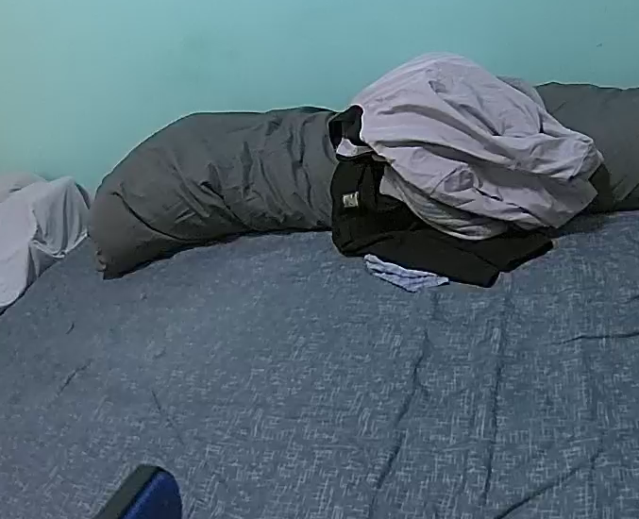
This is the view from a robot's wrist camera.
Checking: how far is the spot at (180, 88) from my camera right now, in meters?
1.452 meters
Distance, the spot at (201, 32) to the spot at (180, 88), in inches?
6.3 inches
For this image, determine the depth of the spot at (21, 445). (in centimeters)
74.3 centimeters
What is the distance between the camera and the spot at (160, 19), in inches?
54.4 inches
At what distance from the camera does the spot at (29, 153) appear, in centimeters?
172.2 centimeters
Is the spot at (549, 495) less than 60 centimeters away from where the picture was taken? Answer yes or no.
yes
